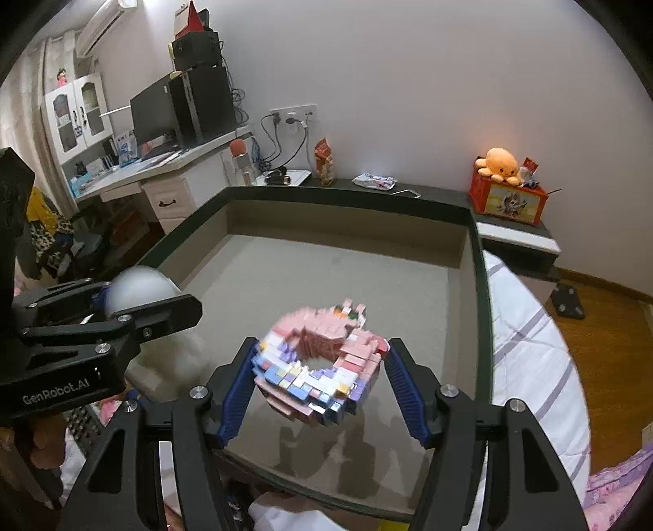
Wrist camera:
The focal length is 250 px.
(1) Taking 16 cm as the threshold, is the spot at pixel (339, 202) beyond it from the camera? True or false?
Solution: True
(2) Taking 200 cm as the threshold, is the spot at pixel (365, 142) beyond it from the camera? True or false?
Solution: False
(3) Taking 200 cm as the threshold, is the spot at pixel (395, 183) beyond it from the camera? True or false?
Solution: False
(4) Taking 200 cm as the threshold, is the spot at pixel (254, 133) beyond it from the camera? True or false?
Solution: False
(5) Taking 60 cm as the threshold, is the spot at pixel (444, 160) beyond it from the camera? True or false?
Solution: True
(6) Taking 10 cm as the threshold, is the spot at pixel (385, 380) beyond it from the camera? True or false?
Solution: True
